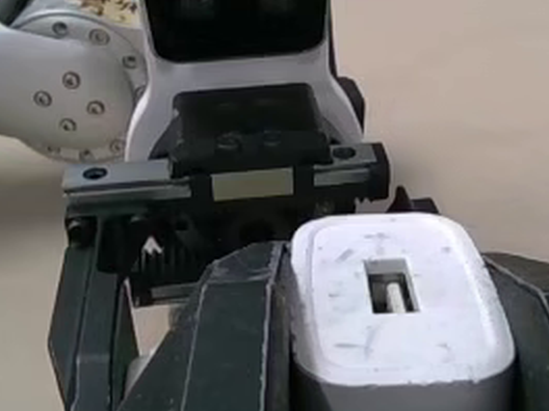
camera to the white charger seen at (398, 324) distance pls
8.0 centimeters
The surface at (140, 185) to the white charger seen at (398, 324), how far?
11.0 centimeters
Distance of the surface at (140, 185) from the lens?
18.1 centimeters
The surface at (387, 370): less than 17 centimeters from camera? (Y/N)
Y
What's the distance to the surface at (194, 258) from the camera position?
19.0 centimeters
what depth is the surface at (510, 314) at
8.1 centimeters
